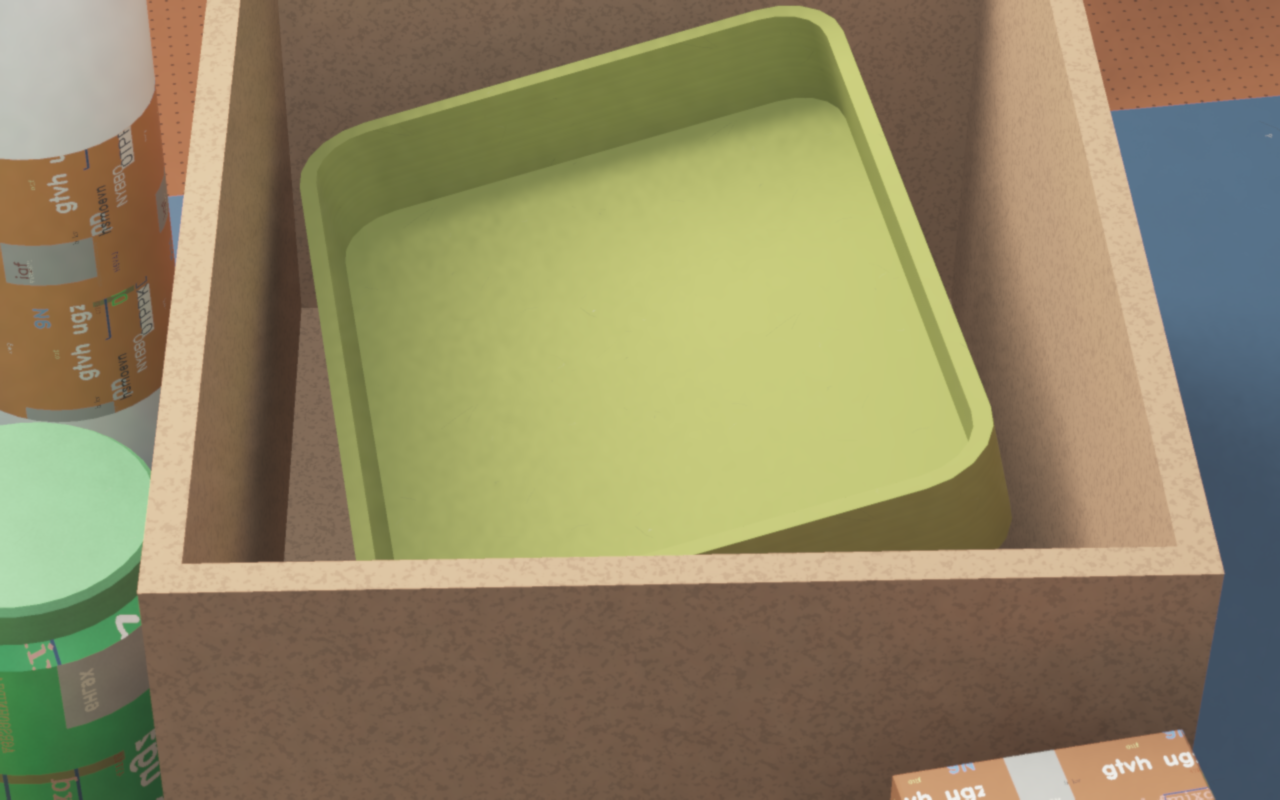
The depth at the tray @ (x=646, y=315) is 1022 millimetres.
The depth at the point at (x=181, y=147) is 2493 millimetres.
The depth at the point at (x=387, y=358) is 1035 millimetres.
The depth at the point at (x=1019, y=733) is 805 millimetres.
